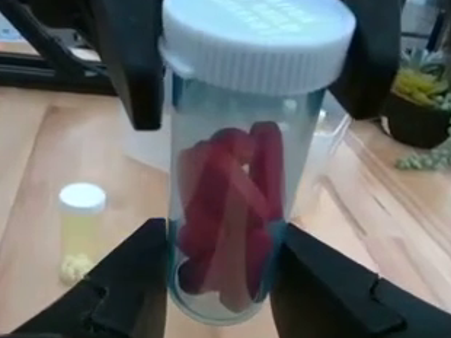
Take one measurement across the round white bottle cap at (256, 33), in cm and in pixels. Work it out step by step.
True size ≈ 2.8 cm
Edges: (162, 14), (347, 52)
Size in the image = √((347 - 162)² + (52 - 14)²) = 189 px
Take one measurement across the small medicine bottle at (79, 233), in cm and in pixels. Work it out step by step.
True size ≈ 2.3 cm
Edges: (60, 233), (99, 233)
Size in the image = 99 - 60 = 39 px
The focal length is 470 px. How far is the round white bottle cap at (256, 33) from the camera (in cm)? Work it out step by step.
Distance = focal length × true size / size in the image = 470 × 2.8 / 189 = 7.0 cm
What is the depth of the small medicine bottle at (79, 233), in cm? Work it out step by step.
Distance = focal length × true size / size in the image = 470 × 2.3 / 39 = 27.7 cm
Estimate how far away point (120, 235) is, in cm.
34.6
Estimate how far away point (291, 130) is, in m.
0.08
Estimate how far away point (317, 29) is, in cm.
6.9
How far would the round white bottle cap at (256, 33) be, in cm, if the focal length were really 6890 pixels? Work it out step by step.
Distance = focal length × true size / size in the image = 6890 × 2.8 / 189 = 102.1 cm
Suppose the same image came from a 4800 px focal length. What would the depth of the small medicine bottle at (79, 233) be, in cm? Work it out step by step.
Distance = focal length × true size / size in the image = 4800 × 2.3 / 39 = 283.1 cm
